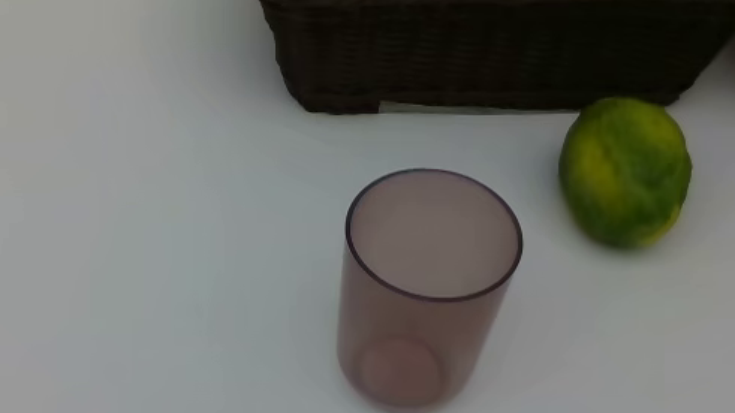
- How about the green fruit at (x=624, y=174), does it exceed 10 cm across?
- Nope.
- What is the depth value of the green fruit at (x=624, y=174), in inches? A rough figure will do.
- About 17 in.
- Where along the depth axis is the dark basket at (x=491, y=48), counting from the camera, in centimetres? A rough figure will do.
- About 48 cm.
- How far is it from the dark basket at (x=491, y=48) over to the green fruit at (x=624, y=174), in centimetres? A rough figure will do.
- About 10 cm.
